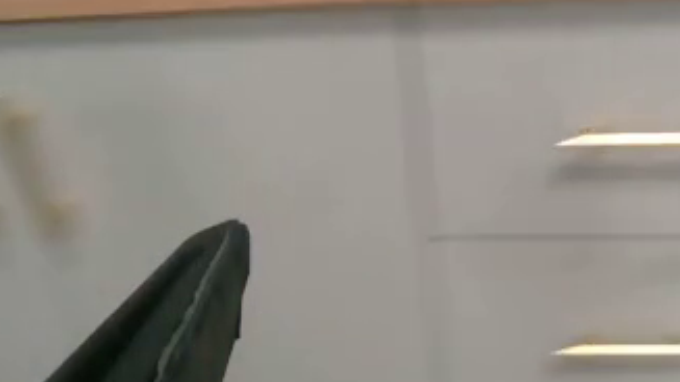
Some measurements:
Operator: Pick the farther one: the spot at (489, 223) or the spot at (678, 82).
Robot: the spot at (489, 223)
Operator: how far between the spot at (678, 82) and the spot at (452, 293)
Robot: 297 mm
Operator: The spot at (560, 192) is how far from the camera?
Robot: 600 mm
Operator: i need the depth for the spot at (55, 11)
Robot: 621 mm
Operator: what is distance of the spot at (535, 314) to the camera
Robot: 673 mm
